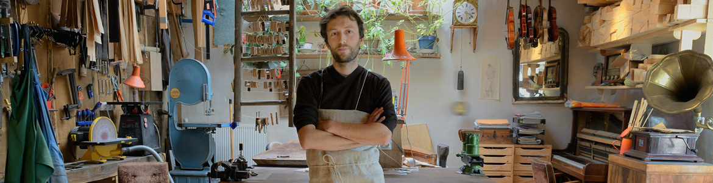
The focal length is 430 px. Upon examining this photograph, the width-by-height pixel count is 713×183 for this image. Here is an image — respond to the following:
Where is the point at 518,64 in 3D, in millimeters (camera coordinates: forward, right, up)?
(6219, 2347, 393)

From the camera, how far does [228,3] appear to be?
487 centimetres

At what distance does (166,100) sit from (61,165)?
11.5 ft

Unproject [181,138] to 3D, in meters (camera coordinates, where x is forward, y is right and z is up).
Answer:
(4.75, -1.94, -0.52)

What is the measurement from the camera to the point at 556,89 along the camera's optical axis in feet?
20.1

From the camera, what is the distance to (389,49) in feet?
19.3

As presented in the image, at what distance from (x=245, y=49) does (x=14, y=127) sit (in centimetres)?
182

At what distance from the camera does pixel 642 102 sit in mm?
4293

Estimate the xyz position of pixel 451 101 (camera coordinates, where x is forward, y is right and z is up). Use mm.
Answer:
(6383, 1420, -150)

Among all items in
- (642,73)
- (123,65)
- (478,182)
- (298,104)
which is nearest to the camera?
(298,104)

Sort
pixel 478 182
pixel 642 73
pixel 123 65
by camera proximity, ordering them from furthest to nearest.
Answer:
pixel 123 65
pixel 642 73
pixel 478 182

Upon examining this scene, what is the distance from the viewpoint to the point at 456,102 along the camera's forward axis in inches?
251

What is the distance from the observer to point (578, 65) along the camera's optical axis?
610 cm

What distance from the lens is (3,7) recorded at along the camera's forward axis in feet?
11.8

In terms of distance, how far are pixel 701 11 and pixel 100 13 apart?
5.29 meters

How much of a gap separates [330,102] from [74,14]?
10.7 ft

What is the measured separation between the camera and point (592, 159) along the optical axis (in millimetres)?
5266

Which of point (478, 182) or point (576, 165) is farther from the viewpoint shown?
point (576, 165)

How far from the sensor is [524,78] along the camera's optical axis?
20.4 feet

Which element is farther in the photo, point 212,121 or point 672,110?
point 212,121

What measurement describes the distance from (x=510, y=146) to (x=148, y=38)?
17.5 ft

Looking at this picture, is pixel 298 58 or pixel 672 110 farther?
pixel 298 58

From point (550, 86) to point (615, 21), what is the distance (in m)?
1.67
